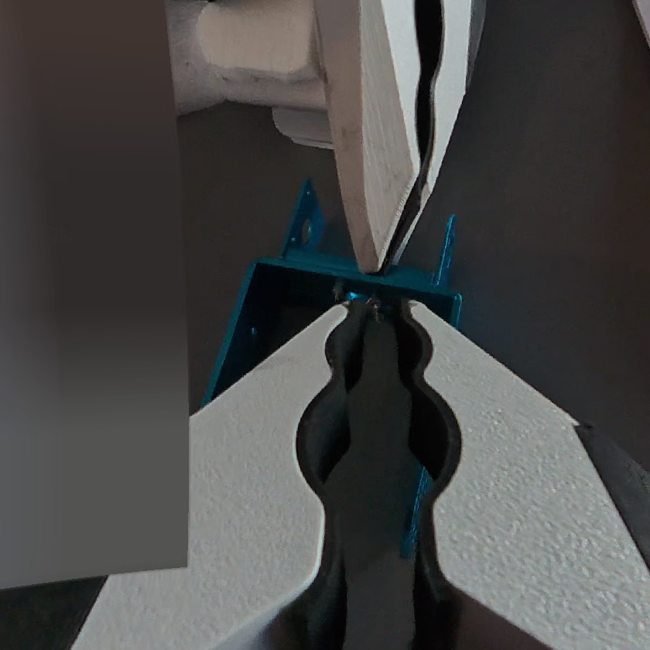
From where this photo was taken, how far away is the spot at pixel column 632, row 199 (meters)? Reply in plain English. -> I'd estimate 0.179 m.
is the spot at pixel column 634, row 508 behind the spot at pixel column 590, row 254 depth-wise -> No.
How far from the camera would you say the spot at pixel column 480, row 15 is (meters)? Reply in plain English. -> Roughly 0.195 m.
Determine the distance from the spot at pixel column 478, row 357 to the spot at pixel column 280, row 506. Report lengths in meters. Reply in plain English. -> 0.047 m
